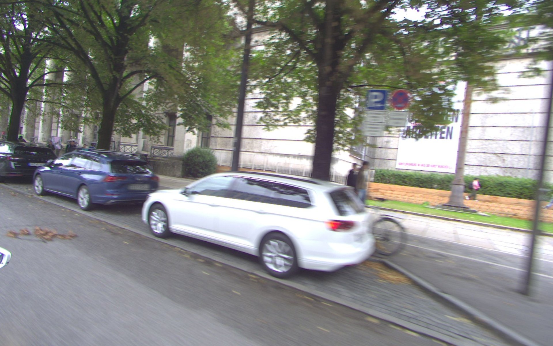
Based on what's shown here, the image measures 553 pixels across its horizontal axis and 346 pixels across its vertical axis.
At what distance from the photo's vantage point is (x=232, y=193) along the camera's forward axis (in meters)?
4.80

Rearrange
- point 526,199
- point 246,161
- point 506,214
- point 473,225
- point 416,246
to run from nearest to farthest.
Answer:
point 416,246, point 473,225, point 506,214, point 526,199, point 246,161

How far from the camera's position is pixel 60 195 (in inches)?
318

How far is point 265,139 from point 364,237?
1960 centimetres

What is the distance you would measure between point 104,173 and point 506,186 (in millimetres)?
23211

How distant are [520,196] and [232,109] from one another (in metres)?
19.8

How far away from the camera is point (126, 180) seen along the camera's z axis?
719cm

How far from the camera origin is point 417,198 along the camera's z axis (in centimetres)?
1961

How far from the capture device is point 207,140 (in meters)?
27.2

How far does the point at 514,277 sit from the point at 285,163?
17710 mm

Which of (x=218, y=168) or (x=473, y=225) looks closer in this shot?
(x=473, y=225)

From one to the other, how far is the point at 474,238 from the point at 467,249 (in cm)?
221

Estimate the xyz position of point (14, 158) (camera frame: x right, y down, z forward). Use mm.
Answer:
(-9292, -761, 10043)

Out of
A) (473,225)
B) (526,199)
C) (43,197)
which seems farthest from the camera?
(526,199)

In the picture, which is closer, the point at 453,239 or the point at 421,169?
the point at 453,239

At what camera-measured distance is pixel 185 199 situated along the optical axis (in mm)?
5292

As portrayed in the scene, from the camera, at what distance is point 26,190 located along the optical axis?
9669 mm

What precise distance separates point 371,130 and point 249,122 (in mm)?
19297

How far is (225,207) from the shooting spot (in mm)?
4759

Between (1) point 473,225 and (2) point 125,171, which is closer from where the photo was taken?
(2) point 125,171

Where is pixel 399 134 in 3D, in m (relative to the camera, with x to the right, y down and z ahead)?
(3.62, -1.32, 8.48)

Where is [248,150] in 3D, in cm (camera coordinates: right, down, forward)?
(-253, -244, 2429)

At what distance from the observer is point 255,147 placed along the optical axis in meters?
23.9
